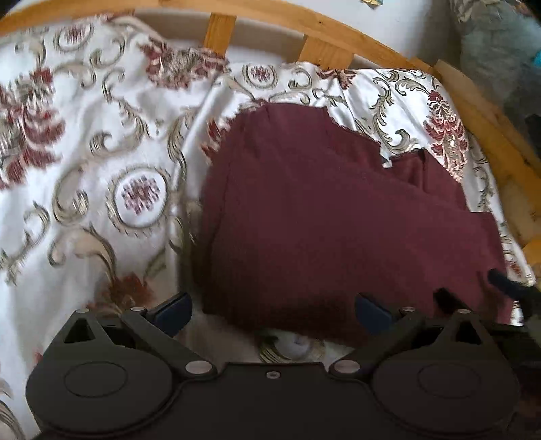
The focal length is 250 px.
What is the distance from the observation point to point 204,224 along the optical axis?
0.684 feet

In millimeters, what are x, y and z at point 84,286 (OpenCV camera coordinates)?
(-144, 41, 150)

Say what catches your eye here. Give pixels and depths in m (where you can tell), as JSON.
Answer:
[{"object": "bed cover", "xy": [101, 189], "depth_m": 0.196}, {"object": "dark red garment", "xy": [321, 216]}]

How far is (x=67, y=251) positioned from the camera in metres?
0.158

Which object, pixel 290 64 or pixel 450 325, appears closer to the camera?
pixel 450 325

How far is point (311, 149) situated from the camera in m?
0.271

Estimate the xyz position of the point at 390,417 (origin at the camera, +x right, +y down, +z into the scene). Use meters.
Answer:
(0.025, 0.040, 0.039)

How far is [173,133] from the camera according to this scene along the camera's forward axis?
10.37 inches

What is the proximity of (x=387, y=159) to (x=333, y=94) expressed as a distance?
0.472 feet

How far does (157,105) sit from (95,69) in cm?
12.6

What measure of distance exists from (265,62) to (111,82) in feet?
1.021

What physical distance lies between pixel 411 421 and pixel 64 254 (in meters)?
0.236

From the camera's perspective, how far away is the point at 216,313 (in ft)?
0.597

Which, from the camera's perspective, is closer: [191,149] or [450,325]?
[450,325]

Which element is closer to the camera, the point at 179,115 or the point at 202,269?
the point at 202,269

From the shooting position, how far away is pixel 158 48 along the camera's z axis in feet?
0.995

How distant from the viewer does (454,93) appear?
45.9 cm

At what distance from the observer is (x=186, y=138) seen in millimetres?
239
